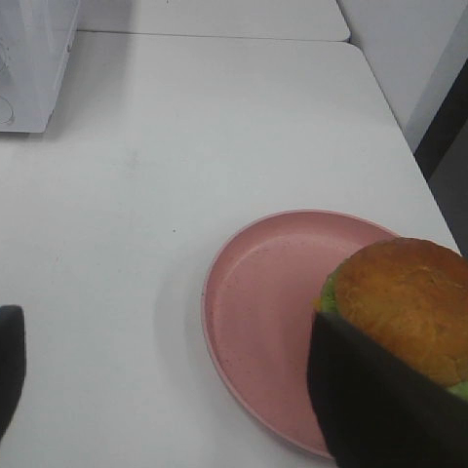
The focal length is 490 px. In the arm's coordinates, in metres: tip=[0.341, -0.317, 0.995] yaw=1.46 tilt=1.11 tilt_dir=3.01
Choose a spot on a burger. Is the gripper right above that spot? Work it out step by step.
Burger: pixel (411, 307)
Going straight down, the gripper lands: below the picture
Offset right in the picture ~ 0.155 m
Offset up in the picture ~ 0.102 m
Picture right, in the arm's axes = (cos(yaw), sin(yaw)) = (cos(1.46), sin(1.46)) = (0.111, 0.994)
Picture up, in the arm's axes = (-sin(yaw), cos(yaw)) = (-0.994, 0.111)
Move = offset right * picture right + offset up * picture up = 0.155 * (0.111, 0.994) + 0.102 * (-0.994, 0.111) = (-0.084, 0.165) m
Goal = tip + move = (0.341, -0.317) + (-0.084, 0.165) = (0.257, -0.152) m
Distance to move = sqrt((-0.084)**2 + 0.165**2) = 0.185 m
Lined up (within 0.02 m)? 0.185 >= 0.02, so no
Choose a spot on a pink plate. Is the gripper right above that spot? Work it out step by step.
Pink plate: pixel (270, 312)
Going straight down, the gripper lands: below the picture
Offset right in the picture ~ 0.095 m
Offset up in the picture ~ 0.151 m
Picture right, in the arm's axes = (cos(yaw), sin(yaw)) = (cos(1.46), sin(1.46)) = (0.111, 0.994)
Picture up, in the arm's axes = (-sin(yaw), cos(yaw)) = (-0.994, 0.111)
Move = offset right * picture right + offset up * picture up = 0.095 * (0.111, 0.994) + 0.151 * (-0.994, 0.111) = (-0.140, 0.111) m
Goal = tip + move = (0.341, -0.317) + (-0.140, 0.111) = (0.201, -0.206) m
Distance to move = sqrt((-0.140)**2 + 0.111**2) = 0.179 m
Lined up (within 0.02 m)? 0.179 >= 0.02, so no
